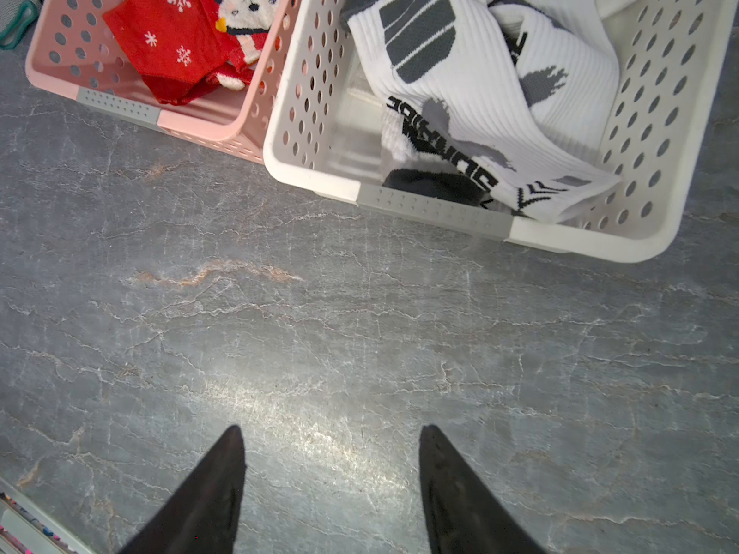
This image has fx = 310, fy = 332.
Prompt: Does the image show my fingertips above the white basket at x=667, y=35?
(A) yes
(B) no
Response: (B)

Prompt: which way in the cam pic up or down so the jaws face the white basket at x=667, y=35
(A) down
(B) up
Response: (B)

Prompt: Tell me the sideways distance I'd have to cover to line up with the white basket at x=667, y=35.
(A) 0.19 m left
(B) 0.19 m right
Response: (B)

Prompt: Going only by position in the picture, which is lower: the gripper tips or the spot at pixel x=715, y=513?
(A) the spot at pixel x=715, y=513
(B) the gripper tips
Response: (A)

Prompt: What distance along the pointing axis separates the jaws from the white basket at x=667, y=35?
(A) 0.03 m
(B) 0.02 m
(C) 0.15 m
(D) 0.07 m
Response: (C)

